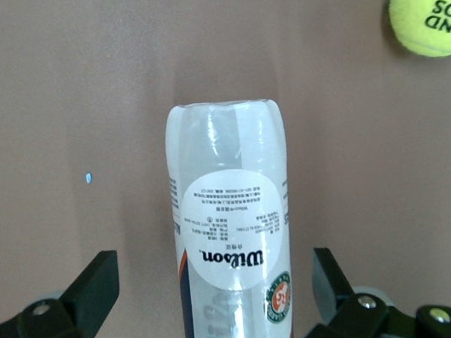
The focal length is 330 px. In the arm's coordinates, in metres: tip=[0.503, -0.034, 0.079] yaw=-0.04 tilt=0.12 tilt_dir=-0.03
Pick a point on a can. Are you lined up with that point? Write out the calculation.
Can: at (231, 226)
Going straight down, the gripper lands at: (213, 240)
Offset right in the image ~ 0.010 m
Offset up in the image ~ 0.008 m
Image right, in the arm's axes = (cos(yaw), sin(yaw)) = (cos(-0.04), sin(-0.04)) = (0.999, -0.040)
Image up, in the arm's axes = (-sin(yaw), cos(yaw)) = (0.040, 0.999)
Move = offset right * image right + offset up * image up = 0.010 * (0.999, -0.040) + 0.008 * (0.040, 0.999) = (0.010, 0.008) m
New position = tip + move = (0.503, -0.034) + (0.010, 0.008) = (0.513, -0.026) m
Length of the move = sqrt(0.010**2 + 0.008**2) = 0.013 m
Lined up (within 0.02 m)? 0.013 < 0.02, so yes
